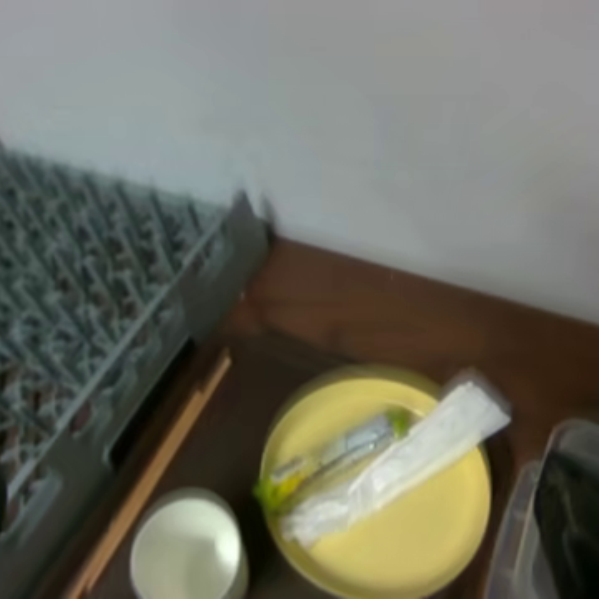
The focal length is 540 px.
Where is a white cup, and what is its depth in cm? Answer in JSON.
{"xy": [188, 554], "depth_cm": 41.4}
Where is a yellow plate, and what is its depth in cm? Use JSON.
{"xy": [398, 556], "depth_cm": 41.8}
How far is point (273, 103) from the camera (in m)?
0.51
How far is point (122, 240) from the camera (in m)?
0.67
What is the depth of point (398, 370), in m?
0.52
